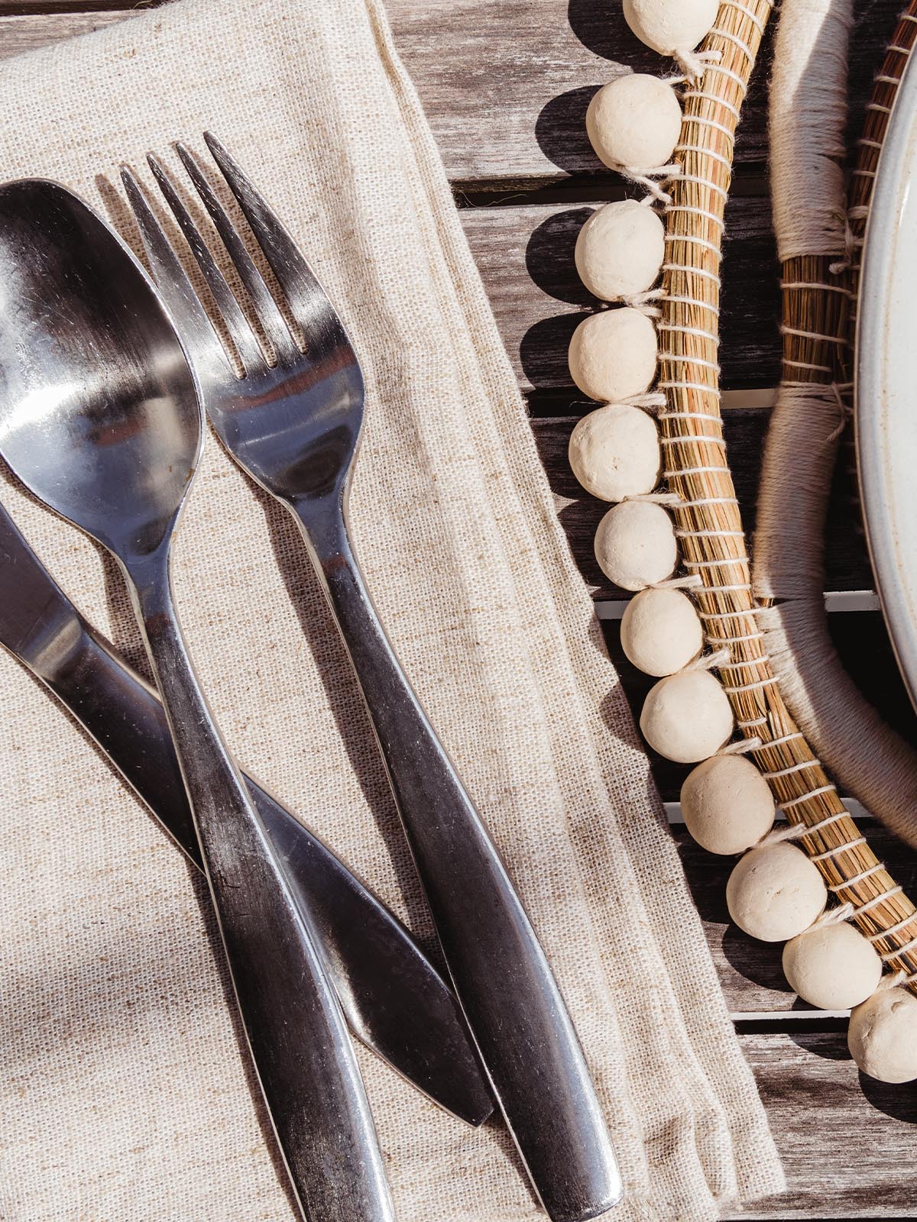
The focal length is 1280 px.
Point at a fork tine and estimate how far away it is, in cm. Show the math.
Location: (285, 260)
Edges: (209, 132), (336, 350)
Apparent size = √((336 − 209)² + (350 − 132)²) = 252 px
Physical size ≈ 4.5 cm
Depth = focal length × physical size / apparent size = 1280 × 4.5 / 252 = 22.9 cm
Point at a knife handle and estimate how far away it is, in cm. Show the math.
Location: (311, 869)
Edges: (54, 635), (490, 1111)
Apparent size = √((490 − 54)² + (1111 − 635)²) = 646 px
Physical size ≈ 11.1 cm
Depth = focal length × physical size / apparent size = 1280 × 11.1 / 646 = 22.0 cm
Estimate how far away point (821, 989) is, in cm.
21.9
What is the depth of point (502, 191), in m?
0.25
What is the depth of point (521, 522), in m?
0.23
